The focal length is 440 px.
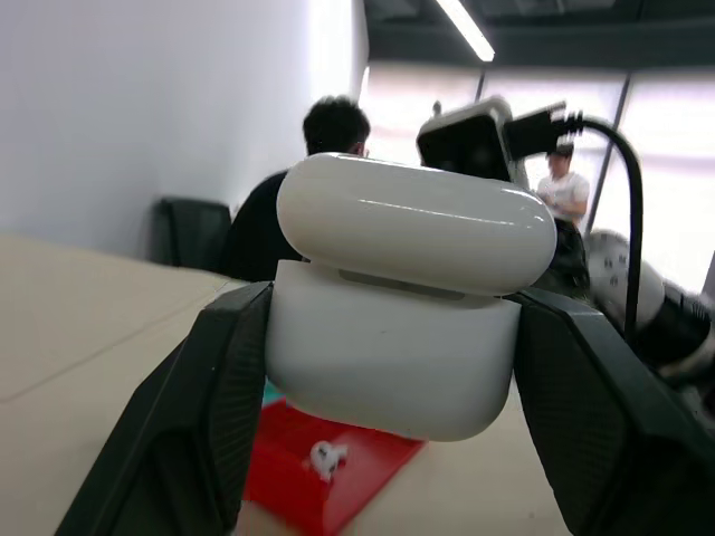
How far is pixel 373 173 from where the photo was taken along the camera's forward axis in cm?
8.2

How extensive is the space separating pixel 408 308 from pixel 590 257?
0.761 ft

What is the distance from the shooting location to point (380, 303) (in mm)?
86

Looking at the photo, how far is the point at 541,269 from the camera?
0.266 feet

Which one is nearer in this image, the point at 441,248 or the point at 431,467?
the point at 441,248

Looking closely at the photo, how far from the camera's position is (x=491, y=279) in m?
0.081

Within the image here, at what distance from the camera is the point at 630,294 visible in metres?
0.248

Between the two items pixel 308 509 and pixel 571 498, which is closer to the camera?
pixel 571 498

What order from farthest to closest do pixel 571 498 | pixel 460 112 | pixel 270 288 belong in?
1. pixel 460 112
2. pixel 270 288
3. pixel 571 498

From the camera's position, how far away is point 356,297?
0.086m

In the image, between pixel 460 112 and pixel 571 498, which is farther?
pixel 460 112

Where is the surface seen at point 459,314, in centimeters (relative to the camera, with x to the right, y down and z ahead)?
(2.0, 0.9, 8.5)

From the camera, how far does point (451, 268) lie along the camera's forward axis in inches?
3.17

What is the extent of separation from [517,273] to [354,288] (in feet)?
0.101

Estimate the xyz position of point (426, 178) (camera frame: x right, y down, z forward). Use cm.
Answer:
(1.3, -1.7, 8.2)

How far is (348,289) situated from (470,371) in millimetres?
28

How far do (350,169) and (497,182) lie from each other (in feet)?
0.092

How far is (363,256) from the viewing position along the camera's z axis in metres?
0.081

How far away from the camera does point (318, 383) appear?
0.086 metres

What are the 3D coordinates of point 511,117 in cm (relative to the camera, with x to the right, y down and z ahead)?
(7.3, -7.2, 20.8)

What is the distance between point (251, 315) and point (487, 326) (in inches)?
1.75

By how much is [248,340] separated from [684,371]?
31.2 centimetres

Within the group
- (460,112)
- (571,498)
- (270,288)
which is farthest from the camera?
(460,112)
